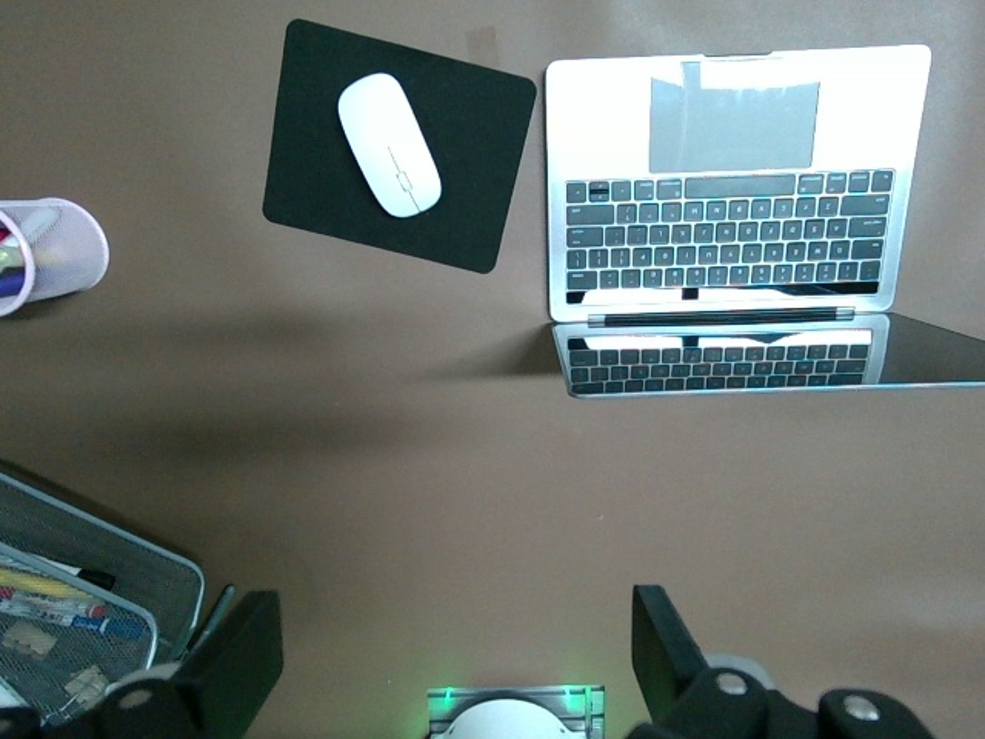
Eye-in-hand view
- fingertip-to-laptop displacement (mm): right 204 / up 187 / forward 350
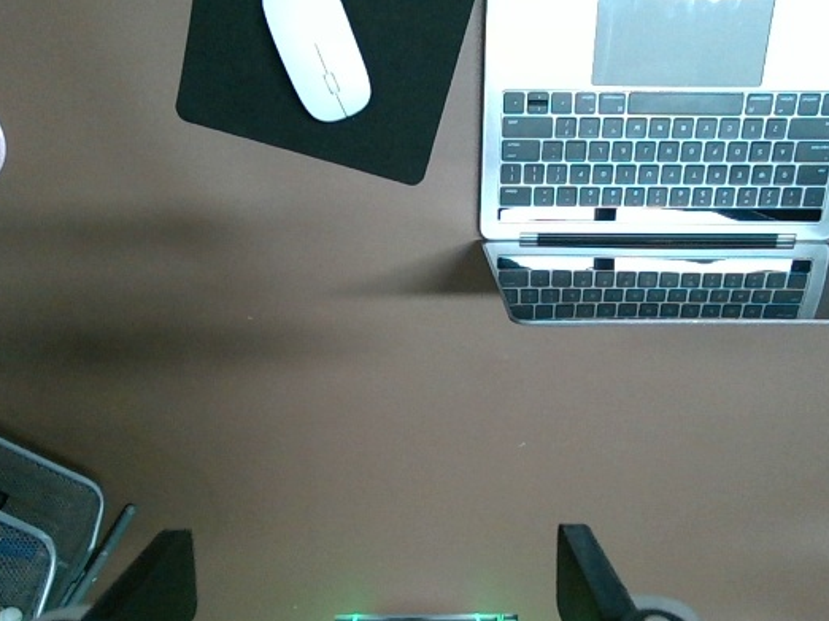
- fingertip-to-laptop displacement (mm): right 211 / up 195 / forward 339
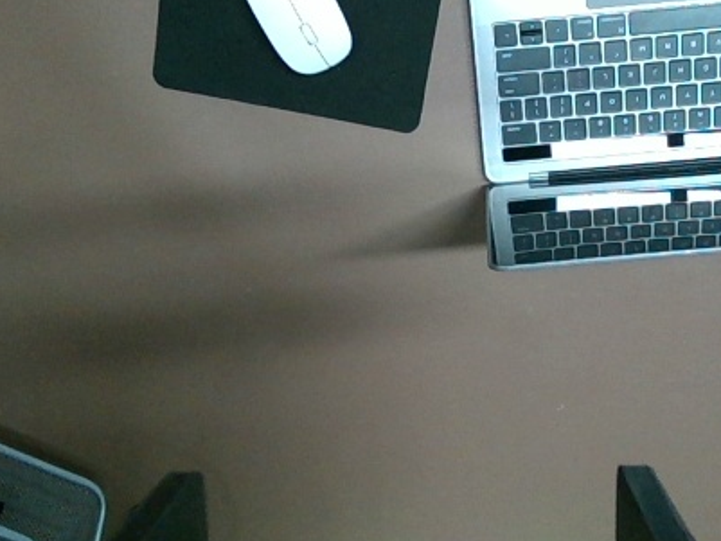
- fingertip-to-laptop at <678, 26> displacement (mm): right 170 / up 174 / forward 360
